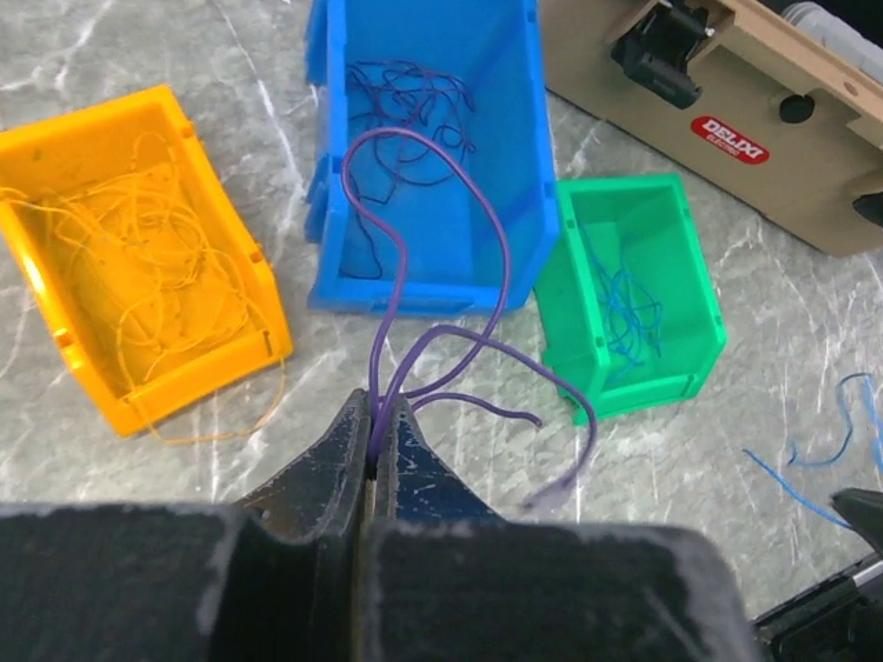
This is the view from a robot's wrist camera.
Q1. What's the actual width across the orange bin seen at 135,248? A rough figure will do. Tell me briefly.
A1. Around 0.12m across.

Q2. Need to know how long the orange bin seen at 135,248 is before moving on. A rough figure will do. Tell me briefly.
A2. Somewhere around 0.18m.

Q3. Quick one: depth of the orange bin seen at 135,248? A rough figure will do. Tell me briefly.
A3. Close to 0.41m.

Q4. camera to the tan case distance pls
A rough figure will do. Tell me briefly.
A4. That's 0.47m.

